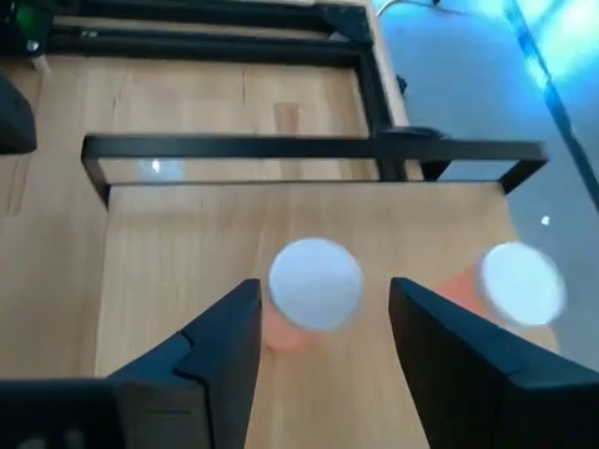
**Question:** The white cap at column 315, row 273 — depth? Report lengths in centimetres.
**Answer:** approx. 11.1 cm

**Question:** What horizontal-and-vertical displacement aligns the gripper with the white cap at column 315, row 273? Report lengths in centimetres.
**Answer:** 0.5 cm left / 0.4 cm up

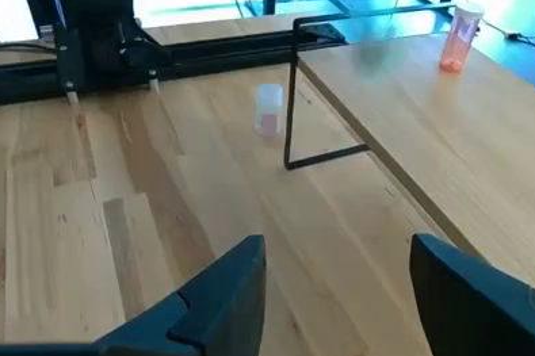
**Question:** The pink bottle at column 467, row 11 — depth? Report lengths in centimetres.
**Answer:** approx. 38.6 cm

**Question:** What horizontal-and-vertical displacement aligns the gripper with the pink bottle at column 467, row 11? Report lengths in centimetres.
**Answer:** 13.2 cm right / 5.7 cm up

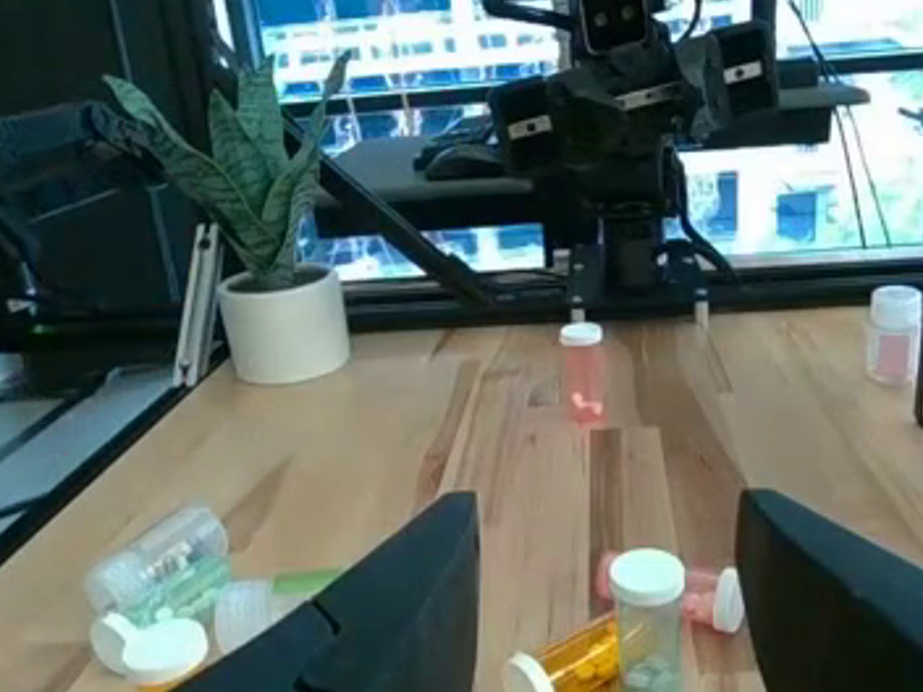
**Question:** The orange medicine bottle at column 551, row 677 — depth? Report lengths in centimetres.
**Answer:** approx. 32.2 cm

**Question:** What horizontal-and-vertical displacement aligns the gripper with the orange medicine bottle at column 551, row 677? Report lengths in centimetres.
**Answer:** 0.8 cm left / 16.3 cm down

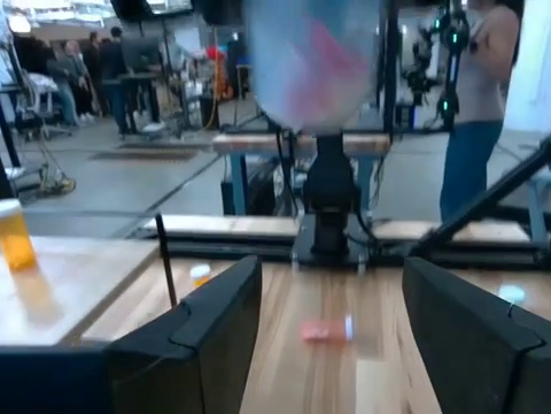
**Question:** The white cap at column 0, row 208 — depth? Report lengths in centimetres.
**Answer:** approx. 33.1 cm

